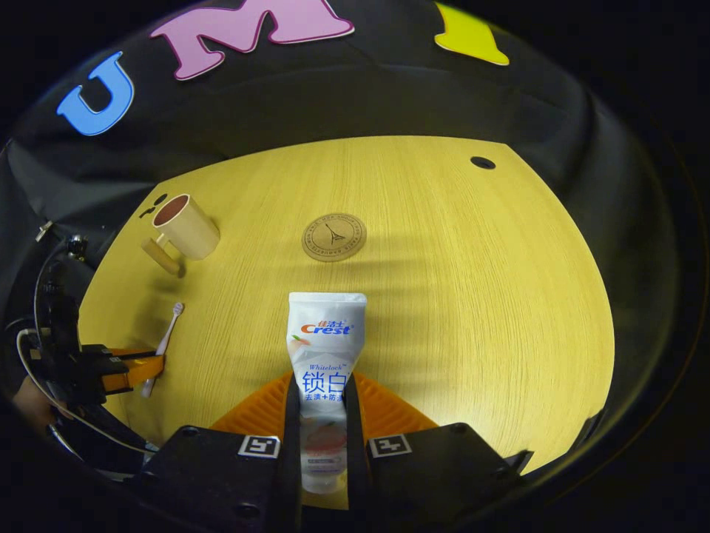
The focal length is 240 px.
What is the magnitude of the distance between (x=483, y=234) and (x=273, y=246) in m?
0.322

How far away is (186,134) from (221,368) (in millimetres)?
631

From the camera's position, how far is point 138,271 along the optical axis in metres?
0.346

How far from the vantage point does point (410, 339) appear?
0.808ft

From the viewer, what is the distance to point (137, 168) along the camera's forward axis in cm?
46.3

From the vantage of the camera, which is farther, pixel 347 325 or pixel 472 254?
pixel 472 254

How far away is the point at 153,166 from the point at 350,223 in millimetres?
693

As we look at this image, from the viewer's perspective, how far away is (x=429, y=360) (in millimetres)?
229

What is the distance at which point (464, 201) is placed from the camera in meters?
0.359

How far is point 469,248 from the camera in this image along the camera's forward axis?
307 mm

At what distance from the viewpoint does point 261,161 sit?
0.524 meters

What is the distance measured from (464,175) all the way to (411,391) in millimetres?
423

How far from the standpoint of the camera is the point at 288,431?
73 millimetres

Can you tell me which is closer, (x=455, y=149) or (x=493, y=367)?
(x=493, y=367)

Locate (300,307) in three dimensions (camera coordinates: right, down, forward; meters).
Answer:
(-0.033, 0.029, 0.141)

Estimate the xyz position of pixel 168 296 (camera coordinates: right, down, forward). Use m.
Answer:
(-0.313, 0.057, 0.311)

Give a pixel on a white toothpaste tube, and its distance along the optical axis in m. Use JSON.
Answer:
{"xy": [325, 348], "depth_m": 0.129}

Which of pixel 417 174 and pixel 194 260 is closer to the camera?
pixel 194 260
